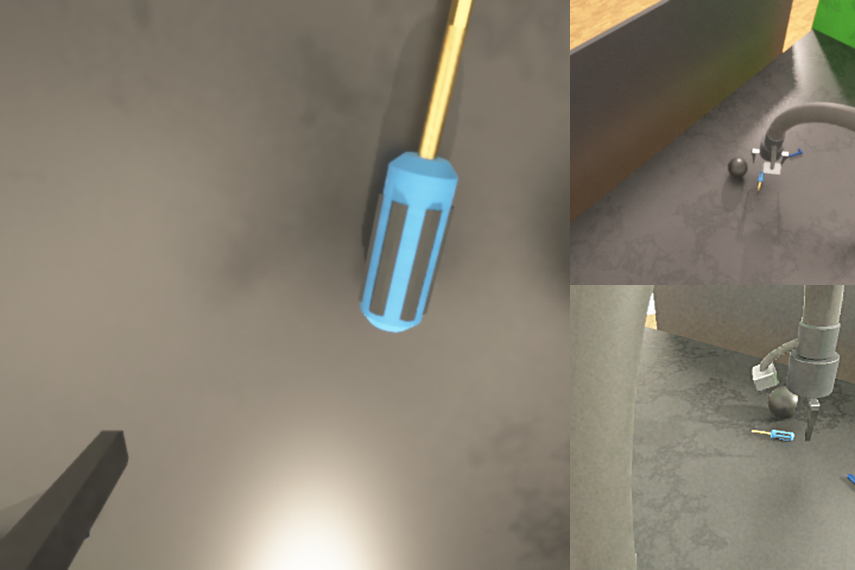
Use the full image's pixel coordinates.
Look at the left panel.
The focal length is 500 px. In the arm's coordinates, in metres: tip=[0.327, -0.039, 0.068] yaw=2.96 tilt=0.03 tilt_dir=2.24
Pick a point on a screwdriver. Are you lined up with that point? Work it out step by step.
Screwdriver: pixel (416, 206)
Going straight down, the gripper lands at: (346, 339)
Error right in the image ≈ 0.015 m
Error up in the image ≈ 0.043 m
Image right, in the arm's axes = (cos(yaw), sin(yaw)) = (cos(2.96), sin(2.96)) = (-0.984, 0.181)
Image up, in the arm's axes = (-sin(yaw), cos(yaw)) = (-0.181, -0.984)
Move = error right × image right + error up × image up = 0.015 × (-0.984, 0.181) + 0.043 × (-0.181, -0.984) = (-0.023, -0.040) m
New position = tip + move = (0.327, -0.039) + (-0.023, -0.040) = (0.304, -0.079) m
Length of the move = √((-0.023)² + (-0.040)²) = 0.046 m
Lined up (within 0.02 m)? 0.046 ≥ 0.02, so no
